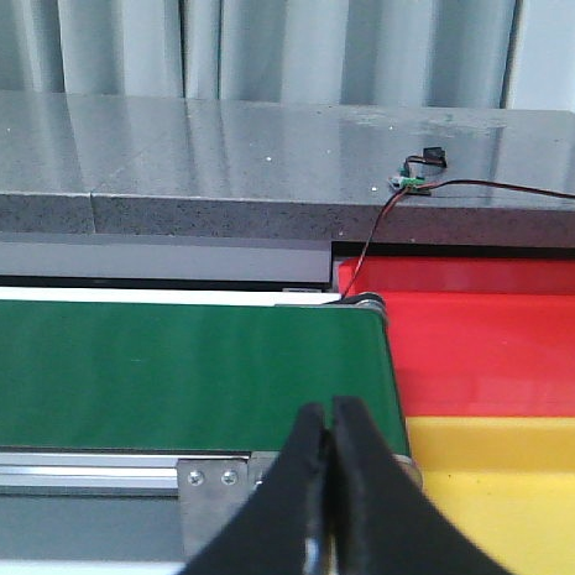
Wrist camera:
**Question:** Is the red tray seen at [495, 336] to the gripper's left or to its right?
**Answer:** Right

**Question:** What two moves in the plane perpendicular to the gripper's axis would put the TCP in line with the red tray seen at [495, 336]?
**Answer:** 14.2 cm right and 15.9 cm down

